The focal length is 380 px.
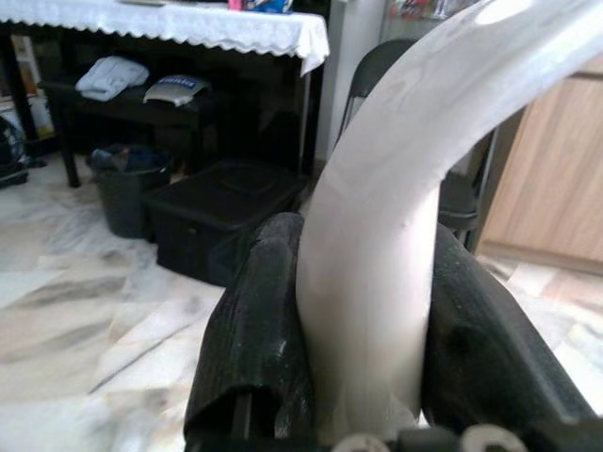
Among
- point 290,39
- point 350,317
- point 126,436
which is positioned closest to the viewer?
point 350,317

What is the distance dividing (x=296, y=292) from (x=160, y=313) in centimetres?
102.4

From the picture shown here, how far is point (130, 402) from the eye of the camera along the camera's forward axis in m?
0.791

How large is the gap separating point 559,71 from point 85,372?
100.6 cm

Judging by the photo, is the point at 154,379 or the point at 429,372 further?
the point at 154,379

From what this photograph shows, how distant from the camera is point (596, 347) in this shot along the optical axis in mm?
1048

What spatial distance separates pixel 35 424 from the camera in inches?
29.43

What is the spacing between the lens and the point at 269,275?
64mm

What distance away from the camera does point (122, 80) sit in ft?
4.271

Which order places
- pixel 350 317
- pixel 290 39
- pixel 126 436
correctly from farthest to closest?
1. pixel 290 39
2. pixel 126 436
3. pixel 350 317

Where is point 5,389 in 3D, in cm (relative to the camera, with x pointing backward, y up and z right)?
(-79.2, -36.4, -62.5)

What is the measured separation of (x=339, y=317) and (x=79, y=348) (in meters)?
1.018

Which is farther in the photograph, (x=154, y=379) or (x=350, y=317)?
(x=154, y=379)

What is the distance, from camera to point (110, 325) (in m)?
0.938

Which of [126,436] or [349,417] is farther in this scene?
[126,436]

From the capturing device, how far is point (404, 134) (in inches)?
2.43

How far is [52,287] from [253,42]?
3.022 ft

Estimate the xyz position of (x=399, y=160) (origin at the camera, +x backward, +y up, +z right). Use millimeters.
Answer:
(-61, 9, 16)

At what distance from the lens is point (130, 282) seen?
1.076 meters

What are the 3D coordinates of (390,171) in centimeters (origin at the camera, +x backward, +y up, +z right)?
(-6.1, 0.7, 1.4)

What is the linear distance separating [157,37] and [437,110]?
4.574ft

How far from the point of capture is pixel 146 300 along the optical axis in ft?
3.348

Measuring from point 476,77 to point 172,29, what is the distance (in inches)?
53.79
